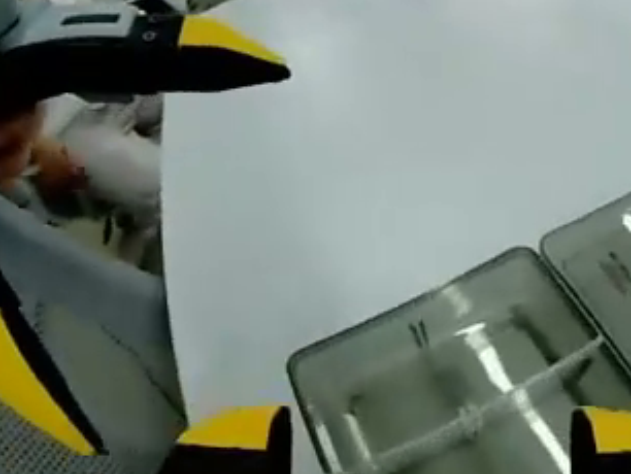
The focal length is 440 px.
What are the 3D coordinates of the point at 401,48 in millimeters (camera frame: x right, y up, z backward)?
(74, 178, -378)

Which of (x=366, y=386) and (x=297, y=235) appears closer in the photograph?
(x=366, y=386)

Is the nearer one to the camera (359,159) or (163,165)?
(359,159)

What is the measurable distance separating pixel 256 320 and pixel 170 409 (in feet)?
0.276

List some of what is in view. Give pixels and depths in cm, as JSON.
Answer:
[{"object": "box", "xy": [392, 355], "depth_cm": 20.1}]

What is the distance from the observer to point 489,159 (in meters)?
0.264

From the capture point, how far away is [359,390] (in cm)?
20.5

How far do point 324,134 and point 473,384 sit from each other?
21.7 cm

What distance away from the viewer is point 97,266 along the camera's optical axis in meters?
0.262

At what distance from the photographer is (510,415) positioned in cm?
17.2

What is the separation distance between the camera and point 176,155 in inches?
15.14

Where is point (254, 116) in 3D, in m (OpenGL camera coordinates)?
(-0.058, 0.106, -0.380)

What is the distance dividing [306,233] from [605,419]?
0.707 ft

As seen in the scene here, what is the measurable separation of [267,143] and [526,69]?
222 millimetres

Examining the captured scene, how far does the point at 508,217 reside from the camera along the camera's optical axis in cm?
23.4

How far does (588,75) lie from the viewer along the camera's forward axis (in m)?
0.283

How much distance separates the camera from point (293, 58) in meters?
0.425

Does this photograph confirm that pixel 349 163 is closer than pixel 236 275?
No
